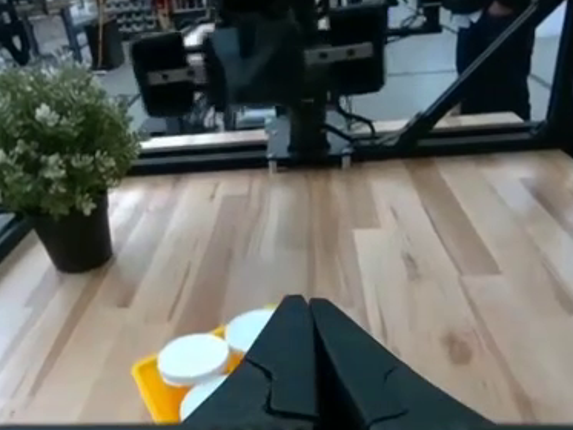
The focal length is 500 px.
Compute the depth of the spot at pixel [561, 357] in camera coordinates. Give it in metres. approx. 0.368 m
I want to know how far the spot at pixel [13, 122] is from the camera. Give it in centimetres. approx. 42.0 cm
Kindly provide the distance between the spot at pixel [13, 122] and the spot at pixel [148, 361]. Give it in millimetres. approx. 253 mm
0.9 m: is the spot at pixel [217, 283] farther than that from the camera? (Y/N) N
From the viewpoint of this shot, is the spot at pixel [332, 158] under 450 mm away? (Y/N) N
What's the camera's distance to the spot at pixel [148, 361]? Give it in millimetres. approx. 308 mm
